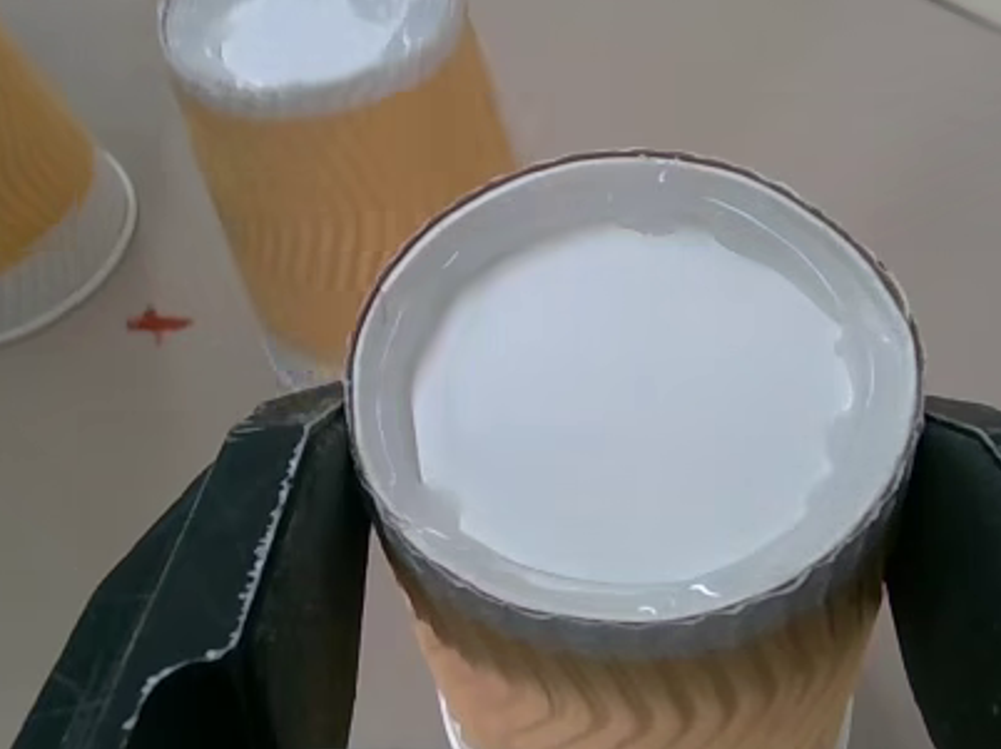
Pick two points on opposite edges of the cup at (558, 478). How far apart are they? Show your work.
Actual size ≈ 4.7 cm
Opposite edges: (353, 431), (882, 553)
Size in the image = √((882 − 353)² + (553 − 431)²) = 543 px
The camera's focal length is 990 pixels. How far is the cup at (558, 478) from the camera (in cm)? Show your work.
Depth = focal length × actual size / size in the image = 990 × 4.7 / 543 = 8.6 cm
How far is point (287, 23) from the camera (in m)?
0.173
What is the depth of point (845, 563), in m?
0.080
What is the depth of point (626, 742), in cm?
8.6
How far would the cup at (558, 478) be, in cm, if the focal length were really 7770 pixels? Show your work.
Depth = focal length × actual size / size in the image = 7770 × 4.7 / 543 = 67.3 cm
